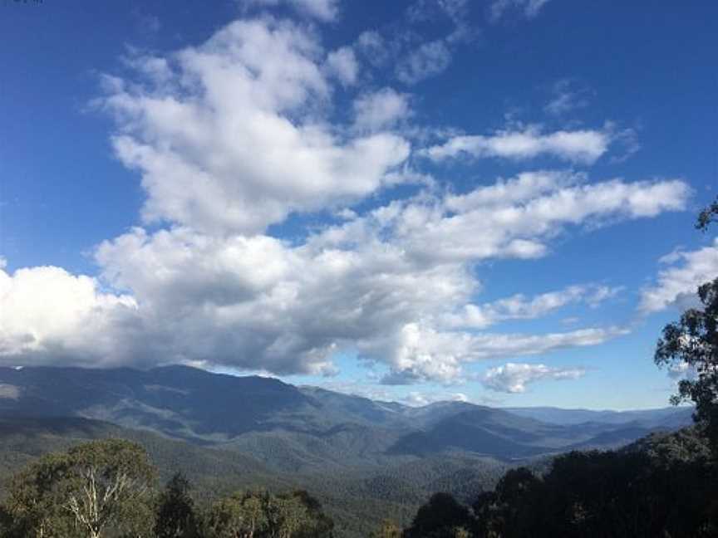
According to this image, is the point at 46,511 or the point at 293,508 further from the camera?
the point at 293,508

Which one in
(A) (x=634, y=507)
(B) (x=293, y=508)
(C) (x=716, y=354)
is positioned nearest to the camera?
(C) (x=716, y=354)

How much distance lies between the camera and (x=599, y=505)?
55.7m

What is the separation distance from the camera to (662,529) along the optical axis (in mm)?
47688

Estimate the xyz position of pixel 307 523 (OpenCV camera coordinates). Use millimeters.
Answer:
(-6024, 30024, 68188)

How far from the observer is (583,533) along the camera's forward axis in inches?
2149

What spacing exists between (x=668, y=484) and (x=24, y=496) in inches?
2528

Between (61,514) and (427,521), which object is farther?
(427,521)

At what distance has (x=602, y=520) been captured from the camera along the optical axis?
53.8 m

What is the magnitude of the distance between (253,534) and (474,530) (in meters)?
28.3

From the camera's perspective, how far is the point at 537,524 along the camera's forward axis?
5869 cm

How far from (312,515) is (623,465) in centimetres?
3678

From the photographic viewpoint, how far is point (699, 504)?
146 ft

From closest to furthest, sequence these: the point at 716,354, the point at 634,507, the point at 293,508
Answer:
the point at 716,354 < the point at 634,507 < the point at 293,508

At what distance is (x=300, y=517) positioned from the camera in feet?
223

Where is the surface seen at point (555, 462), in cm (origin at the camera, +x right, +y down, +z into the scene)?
(2342, 2312, 6894)

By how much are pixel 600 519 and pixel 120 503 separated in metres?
46.5

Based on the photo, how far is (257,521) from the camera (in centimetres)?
6588

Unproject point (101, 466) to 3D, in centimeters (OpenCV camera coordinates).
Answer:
(-2661, 2042, 5984)

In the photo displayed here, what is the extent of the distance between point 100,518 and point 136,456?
6696 mm

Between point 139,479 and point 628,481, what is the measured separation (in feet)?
169

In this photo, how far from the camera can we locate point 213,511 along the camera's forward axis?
68.4 metres

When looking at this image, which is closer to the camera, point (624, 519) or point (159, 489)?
point (624, 519)
